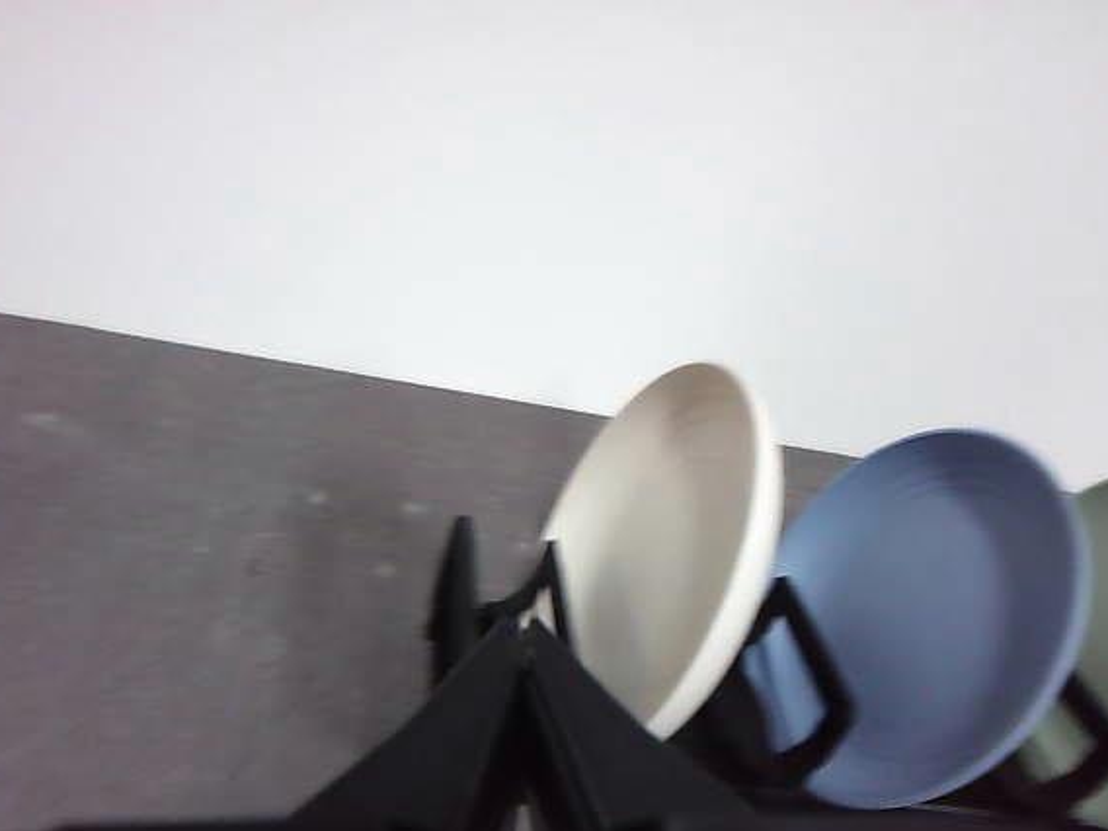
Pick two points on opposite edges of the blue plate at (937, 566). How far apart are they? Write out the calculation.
Physical size ≈ 18.1 cm
Opposite edges: (915, 438), (963, 782)
Size in the image = √((963 - 915)² + (782 - 438)²) = 347 px
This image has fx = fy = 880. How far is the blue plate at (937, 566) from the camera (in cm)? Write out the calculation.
Distance from the camera = focal length × physical size / size in the image = 880 × 18.1 / 347 = 45.9 cm
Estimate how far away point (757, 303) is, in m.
0.75
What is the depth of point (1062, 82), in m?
0.67
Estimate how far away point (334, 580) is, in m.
0.53
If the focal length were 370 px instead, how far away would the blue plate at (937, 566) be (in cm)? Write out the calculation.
Distance from the camera = focal length × physical size / size in the image = 370 × 18.1 / 347 = 19.3 cm
